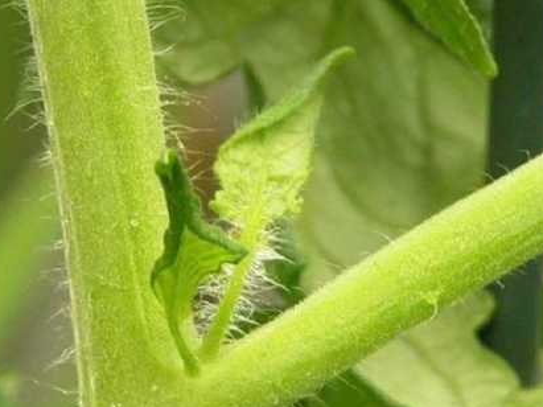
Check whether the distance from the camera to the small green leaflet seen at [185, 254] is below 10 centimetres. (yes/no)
no
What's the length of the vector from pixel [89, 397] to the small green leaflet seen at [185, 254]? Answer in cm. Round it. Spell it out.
two centimetres
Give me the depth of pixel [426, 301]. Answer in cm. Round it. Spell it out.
twenty-two centimetres
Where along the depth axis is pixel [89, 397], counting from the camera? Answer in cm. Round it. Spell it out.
twenty-four centimetres
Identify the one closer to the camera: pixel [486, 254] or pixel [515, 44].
pixel [486, 254]
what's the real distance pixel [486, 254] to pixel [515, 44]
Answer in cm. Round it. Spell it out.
six centimetres
